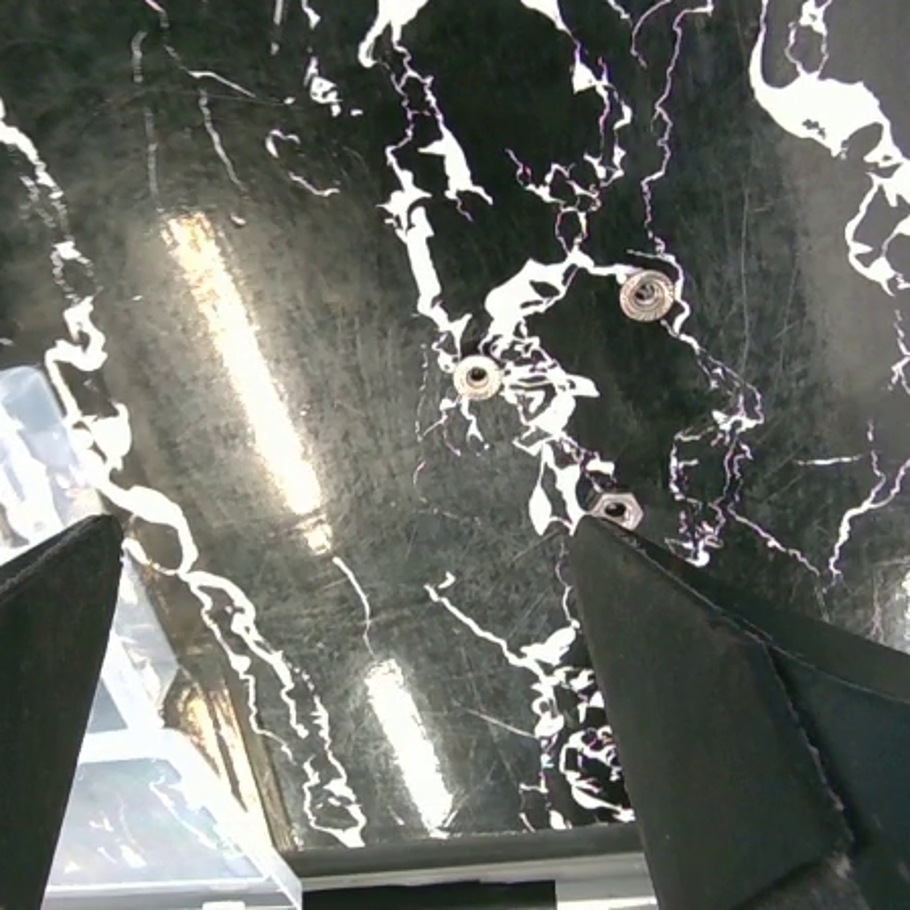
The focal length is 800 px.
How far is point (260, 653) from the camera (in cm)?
28.8
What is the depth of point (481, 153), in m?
0.201
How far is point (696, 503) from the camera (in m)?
0.234
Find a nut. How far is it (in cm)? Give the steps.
Location: (649, 296)
Edge pixels: (621, 295), (675, 295)
Size in pixels = 675 - 621 = 54 px
Actual size ≈ 1.4 cm
Distance = focal length · actual size / size in pixels = 800 · 1.4 / 54 = 20.7 cm
